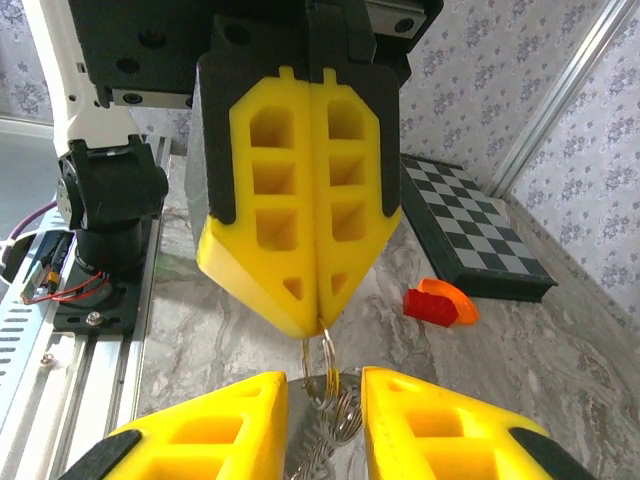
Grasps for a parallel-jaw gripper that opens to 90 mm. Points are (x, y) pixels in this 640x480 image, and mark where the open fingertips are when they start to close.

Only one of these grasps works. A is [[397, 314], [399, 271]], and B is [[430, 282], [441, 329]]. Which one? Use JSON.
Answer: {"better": "B", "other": "slips"}

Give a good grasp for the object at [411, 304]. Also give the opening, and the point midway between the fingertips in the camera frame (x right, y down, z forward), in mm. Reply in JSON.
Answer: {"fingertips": [[404, 286], [432, 332]], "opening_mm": 78, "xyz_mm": [128, 90, 516]}

